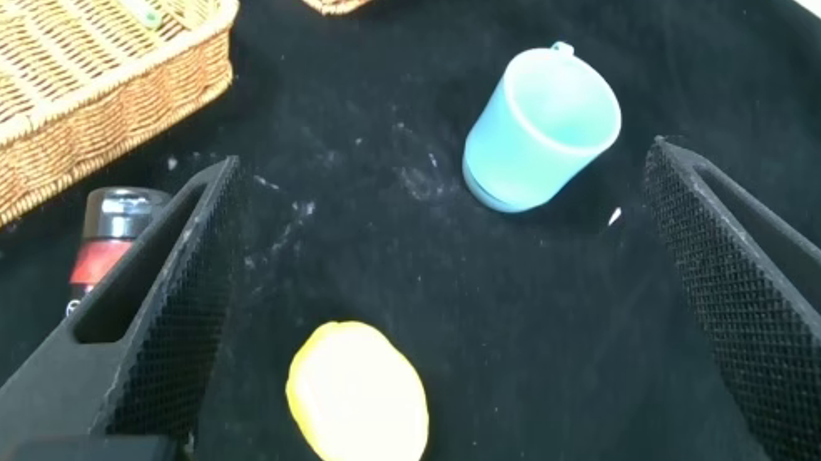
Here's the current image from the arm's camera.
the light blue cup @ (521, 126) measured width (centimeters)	7.0
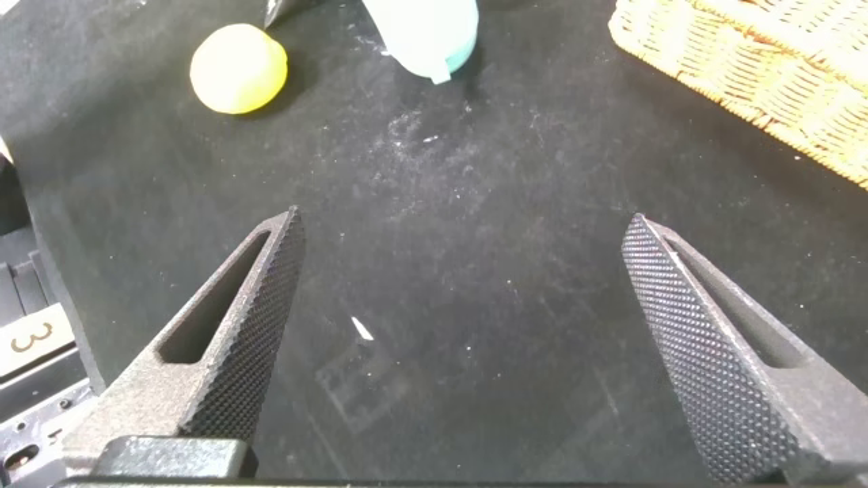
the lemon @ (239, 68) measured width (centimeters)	7.8
